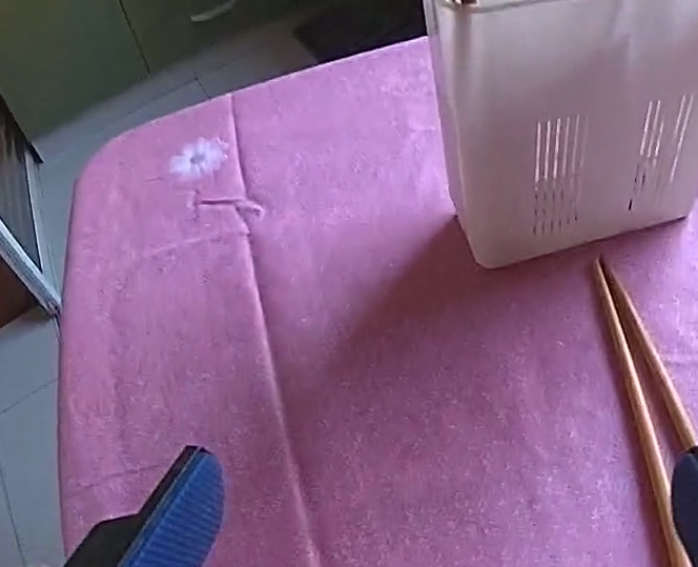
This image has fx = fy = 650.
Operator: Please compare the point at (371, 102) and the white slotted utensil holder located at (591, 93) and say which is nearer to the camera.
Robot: white slotted utensil holder located at (591, 93)
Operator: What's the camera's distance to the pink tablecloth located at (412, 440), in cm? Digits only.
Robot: 29.0
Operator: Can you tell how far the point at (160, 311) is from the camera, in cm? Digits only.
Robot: 36.6
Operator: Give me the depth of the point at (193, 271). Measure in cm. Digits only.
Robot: 37.9
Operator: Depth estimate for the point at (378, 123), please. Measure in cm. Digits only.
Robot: 42.7
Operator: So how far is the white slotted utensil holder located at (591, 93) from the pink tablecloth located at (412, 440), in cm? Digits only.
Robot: 17.3
